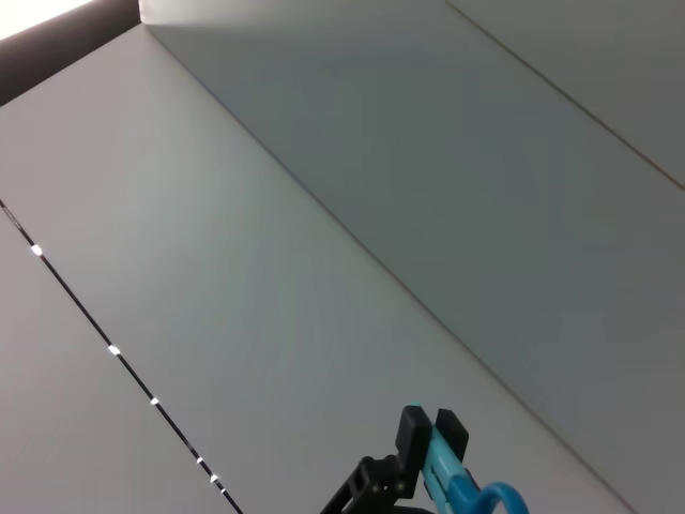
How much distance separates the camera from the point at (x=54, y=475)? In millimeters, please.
Approximately 755 mm.

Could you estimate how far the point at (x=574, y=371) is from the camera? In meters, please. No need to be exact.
Approximately 0.72 m.

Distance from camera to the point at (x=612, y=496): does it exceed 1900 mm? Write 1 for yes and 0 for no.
0

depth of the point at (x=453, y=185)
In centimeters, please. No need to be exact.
Approximately 70 cm.

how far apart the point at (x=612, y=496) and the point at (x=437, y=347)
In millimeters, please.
Approximately 274 mm.

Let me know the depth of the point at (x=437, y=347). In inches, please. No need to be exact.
Approximately 34 in.

